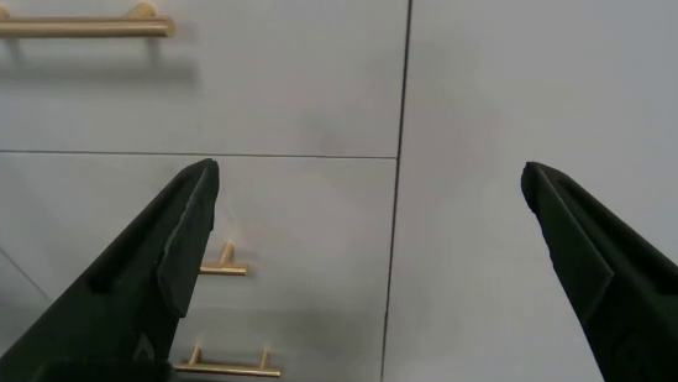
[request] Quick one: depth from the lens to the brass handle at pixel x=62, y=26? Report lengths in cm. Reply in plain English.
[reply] Looks like 21.8 cm.
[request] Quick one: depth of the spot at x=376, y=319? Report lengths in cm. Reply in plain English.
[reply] Looks like 50.7 cm.
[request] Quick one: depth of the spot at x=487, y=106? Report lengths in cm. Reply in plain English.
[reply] Looks like 28.2 cm.
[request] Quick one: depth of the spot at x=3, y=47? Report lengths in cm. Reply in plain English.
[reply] Looks like 25.6 cm.
